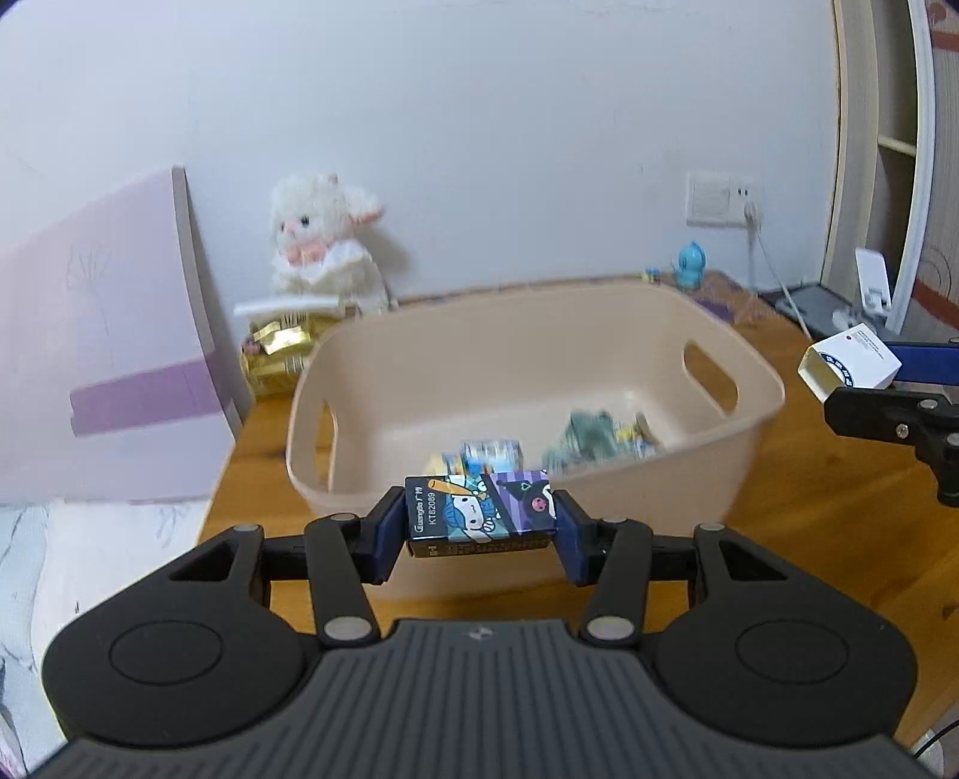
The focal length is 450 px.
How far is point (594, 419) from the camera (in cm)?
32.4
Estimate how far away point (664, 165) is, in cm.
61.0
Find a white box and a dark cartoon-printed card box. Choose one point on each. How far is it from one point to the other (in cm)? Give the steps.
White box: at (850, 358), depth ≈ 13.5 cm
Dark cartoon-printed card box: at (474, 512), depth ≈ 13.6 cm
Gap across the image ≈ 16.0 cm
Depth gap = 13.6 − 13.5 = 0.1 cm
Distance = √(gap across the image² + depth gap²) = √(16.0² + 0.1²) = 16.0 cm
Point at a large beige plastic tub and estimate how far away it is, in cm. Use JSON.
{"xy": [421, 380], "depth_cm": 38.6}
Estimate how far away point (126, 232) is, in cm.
48.5
